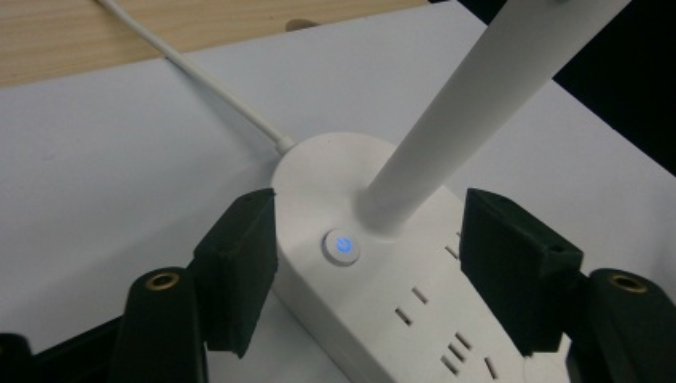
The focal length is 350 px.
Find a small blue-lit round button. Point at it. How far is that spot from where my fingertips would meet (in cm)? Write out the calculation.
Where the fingertips would meet: at (367, 214), depth ≈ 11.4 cm
Small blue-lit round button: at (341, 246), depth ≈ 14.0 cm
Forward = object depth - fingertip depth = 14.0 - 11.4 = 2.6 cm
Right of the fingertips ≈ -0.8 cm
Down from the fingertips ≈ 1.5 cm
Distance = sqrt(forward^2 + right^2 + down^2) = sqrt(2.6^2 + (-0.8)^2 + 1.5^2) = 3.1 cm
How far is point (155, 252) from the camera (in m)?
0.14
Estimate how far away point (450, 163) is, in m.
0.12
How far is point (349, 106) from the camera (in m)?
0.24
